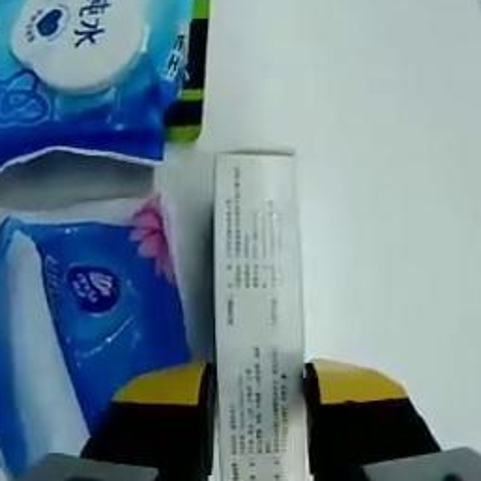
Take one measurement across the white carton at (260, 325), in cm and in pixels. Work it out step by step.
Real size ~ 2.6 cm
Edge pixels: (217, 327), (303, 325)
Apparent size = sqrt((303 - 217)**2 + (327 - 325)**2) = 86 px
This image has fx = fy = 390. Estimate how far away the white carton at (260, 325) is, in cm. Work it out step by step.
Distance = focal length * real size / apparent size = 390 * 2.6 / 86 = 11.8 cm
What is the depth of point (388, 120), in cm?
20.9
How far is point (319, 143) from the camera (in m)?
0.199
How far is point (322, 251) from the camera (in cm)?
18.5
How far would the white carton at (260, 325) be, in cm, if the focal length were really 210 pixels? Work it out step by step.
Distance = focal length * real size / apparent size = 210 * 2.6 / 86 = 6.3 cm
